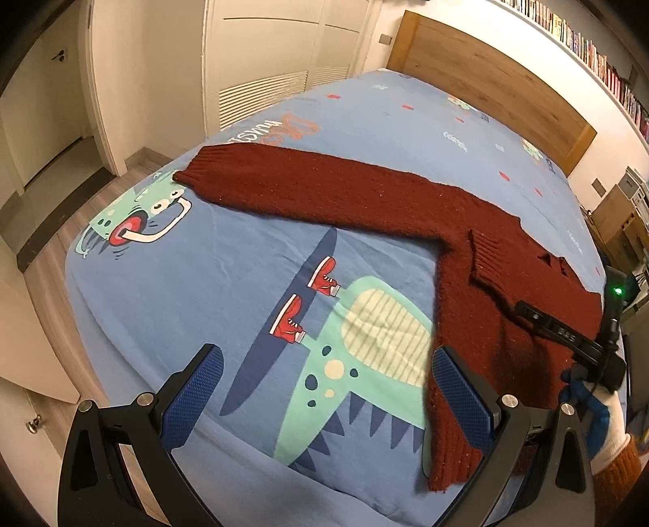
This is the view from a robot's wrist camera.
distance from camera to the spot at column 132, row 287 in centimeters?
Depth: 20.7 centimetres.

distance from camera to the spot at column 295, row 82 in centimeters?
Depth: 103.6 centimetres.

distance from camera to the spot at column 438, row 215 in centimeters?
Depth: 31.9 centimetres.

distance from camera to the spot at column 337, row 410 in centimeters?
Depth: 19.0 centimetres.

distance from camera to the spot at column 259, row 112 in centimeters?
Depth: 42.6 centimetres.

